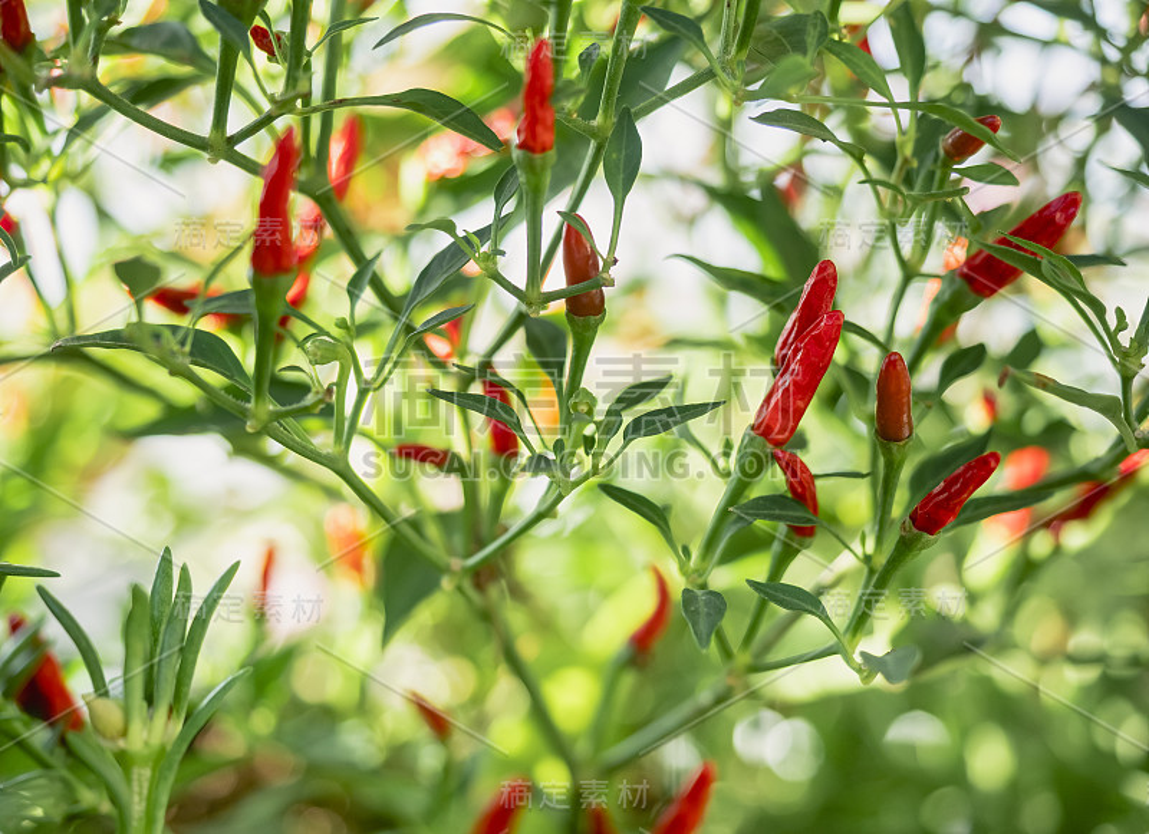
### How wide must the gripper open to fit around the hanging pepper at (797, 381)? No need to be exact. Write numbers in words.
one centimetre

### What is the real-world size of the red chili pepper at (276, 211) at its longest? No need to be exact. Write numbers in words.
three centimetres

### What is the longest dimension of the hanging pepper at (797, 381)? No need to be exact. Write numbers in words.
three centimetres

